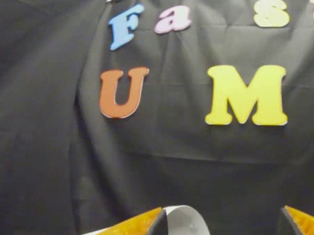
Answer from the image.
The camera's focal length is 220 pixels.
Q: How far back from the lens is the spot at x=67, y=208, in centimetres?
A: 111.5 cm
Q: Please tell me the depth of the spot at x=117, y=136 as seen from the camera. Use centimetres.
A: 122.7 cm
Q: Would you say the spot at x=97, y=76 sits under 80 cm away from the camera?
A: No
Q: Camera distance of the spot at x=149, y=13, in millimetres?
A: 1338 mm
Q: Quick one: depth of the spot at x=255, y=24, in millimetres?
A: 1020 mm
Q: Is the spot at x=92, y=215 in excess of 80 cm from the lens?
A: Yes
